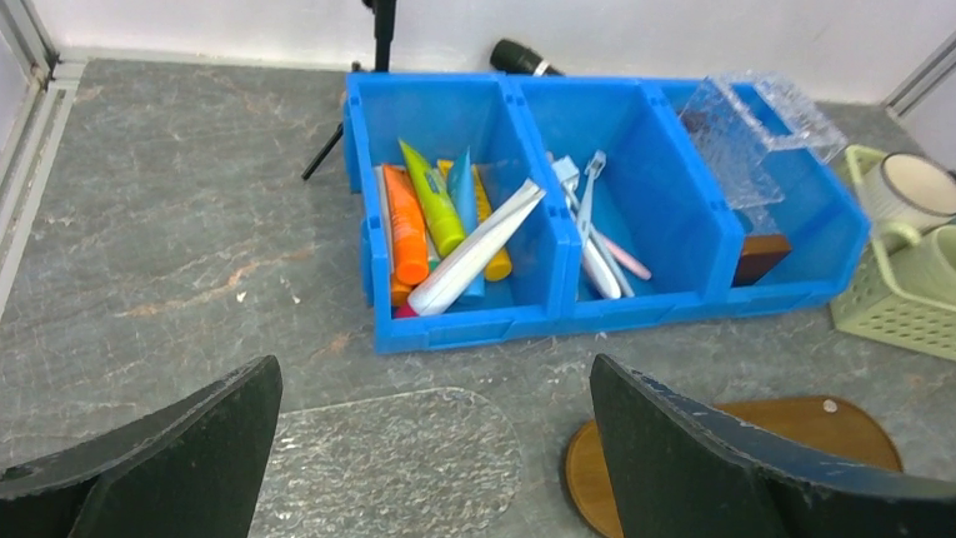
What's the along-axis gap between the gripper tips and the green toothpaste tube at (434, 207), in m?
Approx. 0.291 meters.
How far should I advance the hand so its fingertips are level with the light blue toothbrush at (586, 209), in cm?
About 32.6 centimeters along the axis.
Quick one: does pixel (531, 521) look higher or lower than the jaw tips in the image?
Pixel (531, 521) is lower in the image.
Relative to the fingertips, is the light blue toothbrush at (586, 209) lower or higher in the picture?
In the picture, the light blue toothbrush at (586, 209) appears higher than the fingertips.
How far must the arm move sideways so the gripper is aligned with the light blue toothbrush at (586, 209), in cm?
Should be 14.6 centimeters to the right.
